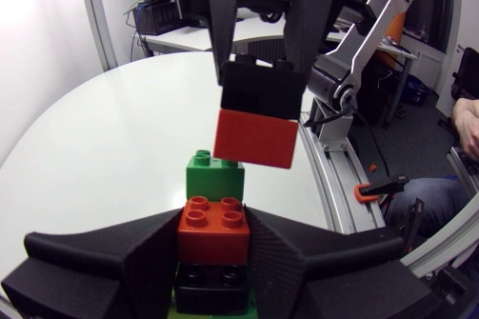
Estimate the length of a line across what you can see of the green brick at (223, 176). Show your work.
Physical size: about 3.1 cm
Opposite edges: (186, 176), (244, 176)
Size in pixels = 244 - 186 = 58 px
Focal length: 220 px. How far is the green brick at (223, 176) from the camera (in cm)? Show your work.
Depth = focal length * physical size / size in pixels = 220 * 3.1 / 58 = 11.8 cm
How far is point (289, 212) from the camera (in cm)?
30.6
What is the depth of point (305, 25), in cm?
8.1
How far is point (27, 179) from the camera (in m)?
0.40
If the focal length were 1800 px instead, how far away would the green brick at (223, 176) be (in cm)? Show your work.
Depth = focal length * physical size / size in pixels = 1800 * 3.1 / 58 = 96.2 cm
